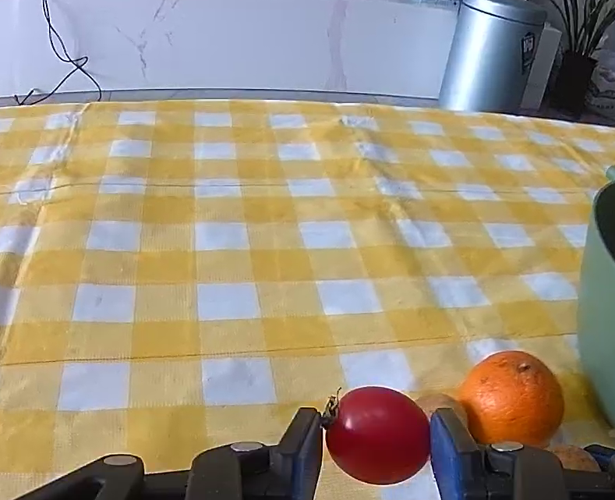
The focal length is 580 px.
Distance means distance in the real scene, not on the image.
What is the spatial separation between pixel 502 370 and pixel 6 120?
43.0 centimetres

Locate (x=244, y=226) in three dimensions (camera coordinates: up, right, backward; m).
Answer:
(0.014, -0.038, -0.345)

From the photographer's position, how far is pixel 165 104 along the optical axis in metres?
0.486

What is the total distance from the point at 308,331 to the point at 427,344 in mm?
58

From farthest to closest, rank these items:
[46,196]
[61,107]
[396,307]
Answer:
[61,107], [46,196], [396,307]

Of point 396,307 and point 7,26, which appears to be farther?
point 7,26

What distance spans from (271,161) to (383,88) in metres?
1.439

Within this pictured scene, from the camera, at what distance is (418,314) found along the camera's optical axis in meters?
0.292

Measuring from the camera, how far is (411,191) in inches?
15.79

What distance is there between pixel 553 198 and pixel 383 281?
19.6 centimetres

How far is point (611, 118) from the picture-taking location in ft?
6.504

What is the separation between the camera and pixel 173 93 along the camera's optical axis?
62.77 inches

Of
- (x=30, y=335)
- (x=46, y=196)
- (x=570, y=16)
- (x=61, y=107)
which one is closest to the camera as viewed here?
(x=30, y=335)

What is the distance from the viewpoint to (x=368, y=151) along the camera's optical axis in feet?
1.461

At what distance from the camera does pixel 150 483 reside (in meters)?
0.097

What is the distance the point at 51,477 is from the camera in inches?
7.57

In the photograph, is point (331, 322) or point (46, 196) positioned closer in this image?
point (331, 322)

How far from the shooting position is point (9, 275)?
0.285m

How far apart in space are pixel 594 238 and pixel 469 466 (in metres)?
0.154

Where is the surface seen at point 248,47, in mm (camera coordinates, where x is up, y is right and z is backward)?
(583, -181, -1611)

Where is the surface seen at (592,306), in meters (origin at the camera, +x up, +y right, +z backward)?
(-0.024, 0.123, -0.230)

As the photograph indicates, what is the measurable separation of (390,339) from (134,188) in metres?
0.196

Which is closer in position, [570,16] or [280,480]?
[280,480]
